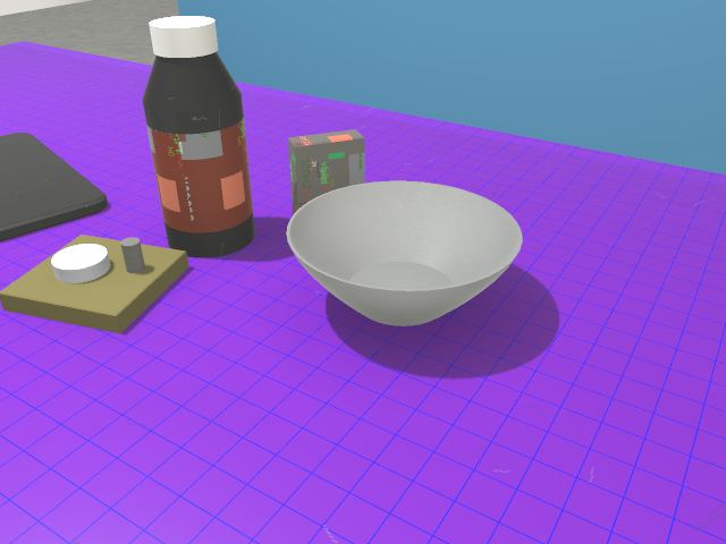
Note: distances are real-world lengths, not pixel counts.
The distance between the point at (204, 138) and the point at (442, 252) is 13 cm.
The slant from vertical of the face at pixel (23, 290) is 89°.
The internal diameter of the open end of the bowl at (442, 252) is 10 cm.
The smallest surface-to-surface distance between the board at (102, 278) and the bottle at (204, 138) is 1 cm.
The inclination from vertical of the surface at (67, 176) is 90°.
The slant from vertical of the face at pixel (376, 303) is 35°.
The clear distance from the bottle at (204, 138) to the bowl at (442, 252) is 4 cm.
